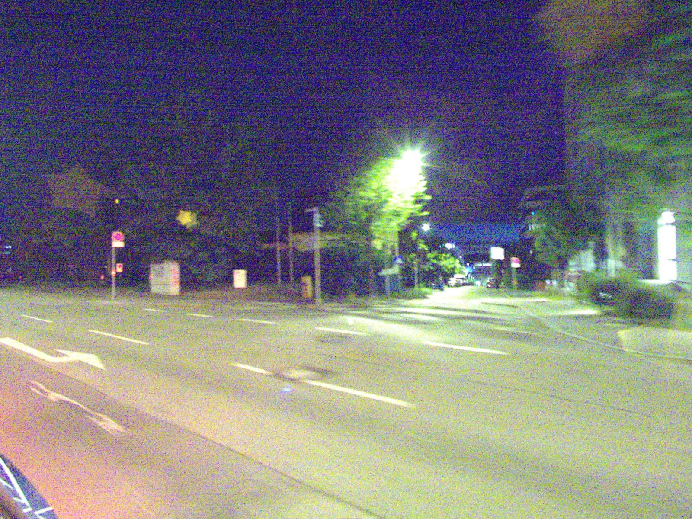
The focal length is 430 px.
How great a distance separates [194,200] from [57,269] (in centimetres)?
2354

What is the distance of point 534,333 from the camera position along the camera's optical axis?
9.26m

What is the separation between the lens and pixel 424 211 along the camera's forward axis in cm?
2368

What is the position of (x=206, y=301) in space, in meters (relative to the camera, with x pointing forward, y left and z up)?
(18.06, 5.84, -1.69)

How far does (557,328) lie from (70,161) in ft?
114

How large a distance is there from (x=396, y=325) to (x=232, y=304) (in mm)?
9587

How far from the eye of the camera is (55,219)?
29.5 meters

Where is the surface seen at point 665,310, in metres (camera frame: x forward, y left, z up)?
(9.85, -7.34, -1.13)

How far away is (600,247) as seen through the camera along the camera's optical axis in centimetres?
3389

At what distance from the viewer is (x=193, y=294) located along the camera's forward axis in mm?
21838

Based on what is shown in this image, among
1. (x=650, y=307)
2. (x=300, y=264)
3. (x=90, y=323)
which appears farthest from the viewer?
(x=300, y=264)

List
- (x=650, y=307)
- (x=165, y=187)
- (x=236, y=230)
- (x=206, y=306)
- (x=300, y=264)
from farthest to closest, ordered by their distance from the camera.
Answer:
(x=300, y=264) > (x=236, y=230) > (x=165, y=187) > (x=206, y=306) > (x=650, y=307)

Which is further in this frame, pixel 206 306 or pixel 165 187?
pixel 165 187

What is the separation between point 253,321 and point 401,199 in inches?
652

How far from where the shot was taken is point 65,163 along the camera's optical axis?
29.6 m

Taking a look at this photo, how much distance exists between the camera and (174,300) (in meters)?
17.7

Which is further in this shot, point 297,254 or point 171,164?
point 297,254

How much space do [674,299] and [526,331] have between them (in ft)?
11.8

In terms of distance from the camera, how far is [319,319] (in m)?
10.9

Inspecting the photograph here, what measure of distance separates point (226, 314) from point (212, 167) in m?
12.1

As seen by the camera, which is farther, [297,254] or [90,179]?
[297,254]

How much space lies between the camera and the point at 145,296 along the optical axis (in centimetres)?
2146

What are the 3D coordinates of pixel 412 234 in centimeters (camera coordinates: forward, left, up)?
(5688, -884, 325)
